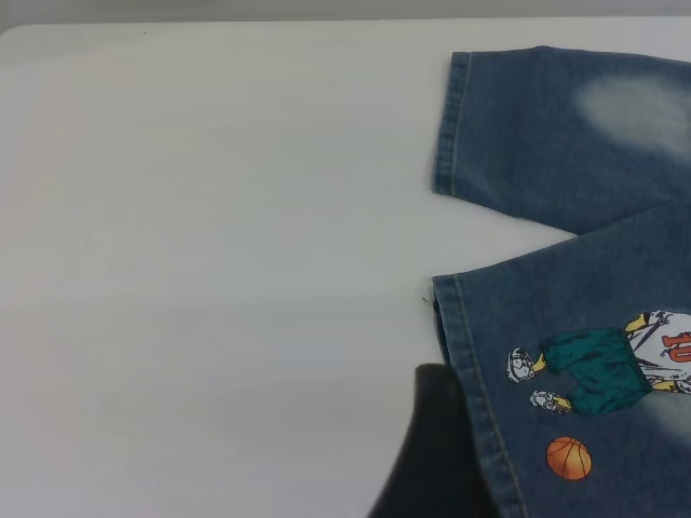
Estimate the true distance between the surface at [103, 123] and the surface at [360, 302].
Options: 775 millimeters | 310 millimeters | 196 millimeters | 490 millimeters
310 millimeters
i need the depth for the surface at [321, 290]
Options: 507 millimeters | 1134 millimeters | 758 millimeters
507 millimeters
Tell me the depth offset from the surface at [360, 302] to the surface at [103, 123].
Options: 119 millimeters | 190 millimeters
119 millimeters
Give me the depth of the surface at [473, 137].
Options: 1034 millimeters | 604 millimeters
604 millimeters
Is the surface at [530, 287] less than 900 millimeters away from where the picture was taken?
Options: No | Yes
Yes
